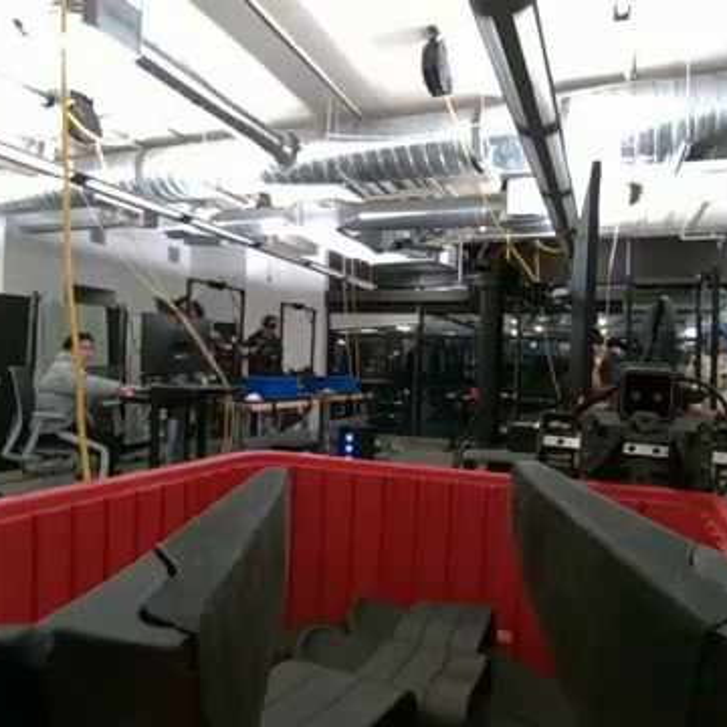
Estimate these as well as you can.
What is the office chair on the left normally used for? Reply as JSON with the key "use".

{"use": "sitting at a desk"}

How far must you still advance to be level with the point near <388, 647> (meters)?

0.271 m.

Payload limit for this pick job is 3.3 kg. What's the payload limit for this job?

The payload limit is 3.3 kg.

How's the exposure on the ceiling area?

Very bright, blown out in places

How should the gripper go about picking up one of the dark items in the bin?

Come straight down with the jaws open, close on a single item, and lift it clear of the walls before moving sideways.

